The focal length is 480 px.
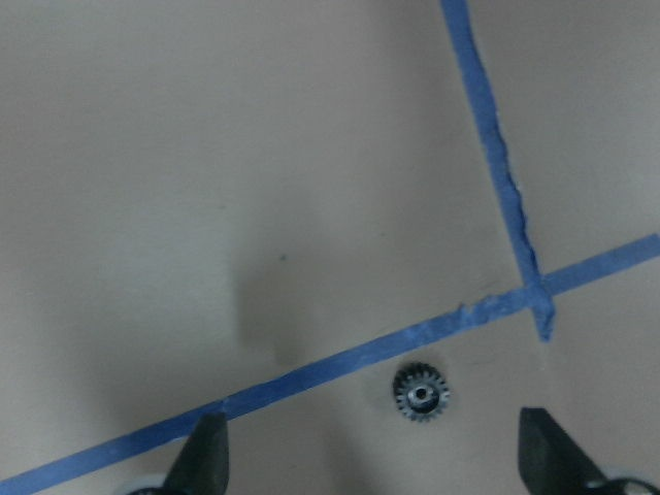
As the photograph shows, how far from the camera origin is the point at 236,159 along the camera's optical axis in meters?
0.187

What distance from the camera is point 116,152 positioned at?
0.608 ft

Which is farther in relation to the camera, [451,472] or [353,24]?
[451,472]

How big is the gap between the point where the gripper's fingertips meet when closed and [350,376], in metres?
0.040

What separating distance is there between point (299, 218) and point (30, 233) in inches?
4.17

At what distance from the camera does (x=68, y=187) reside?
18.6 cm

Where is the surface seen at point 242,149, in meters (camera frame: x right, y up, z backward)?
(-0.035, 0.039, -0.187)

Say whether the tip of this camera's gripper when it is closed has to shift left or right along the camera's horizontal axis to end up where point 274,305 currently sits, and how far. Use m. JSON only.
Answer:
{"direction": "left", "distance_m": 0.036}

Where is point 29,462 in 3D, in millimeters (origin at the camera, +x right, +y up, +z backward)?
(-127, -89, -199)

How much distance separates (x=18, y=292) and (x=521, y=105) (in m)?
0.213

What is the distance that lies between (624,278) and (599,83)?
3.17 inches

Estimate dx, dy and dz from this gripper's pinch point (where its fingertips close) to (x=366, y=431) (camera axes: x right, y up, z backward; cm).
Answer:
(0.2, -2.0, -4.3)

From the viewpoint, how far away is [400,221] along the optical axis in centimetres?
19.3

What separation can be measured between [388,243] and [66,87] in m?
0.138

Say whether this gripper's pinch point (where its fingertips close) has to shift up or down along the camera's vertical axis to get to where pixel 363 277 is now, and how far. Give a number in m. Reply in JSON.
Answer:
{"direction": "up", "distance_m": 0.046}

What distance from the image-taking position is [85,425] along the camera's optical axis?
0.651 ft

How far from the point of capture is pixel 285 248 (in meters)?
0.192

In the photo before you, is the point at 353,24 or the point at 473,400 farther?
the point at 473,400

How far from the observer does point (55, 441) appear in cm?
19.9

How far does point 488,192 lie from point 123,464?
0.621 ft

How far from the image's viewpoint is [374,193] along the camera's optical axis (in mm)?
191

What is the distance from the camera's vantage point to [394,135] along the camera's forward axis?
0.188 metres

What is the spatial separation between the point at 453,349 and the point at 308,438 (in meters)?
0.072

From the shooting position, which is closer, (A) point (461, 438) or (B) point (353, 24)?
(B) point (353, 24)

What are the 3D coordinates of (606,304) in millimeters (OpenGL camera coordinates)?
(115, -23, -201)
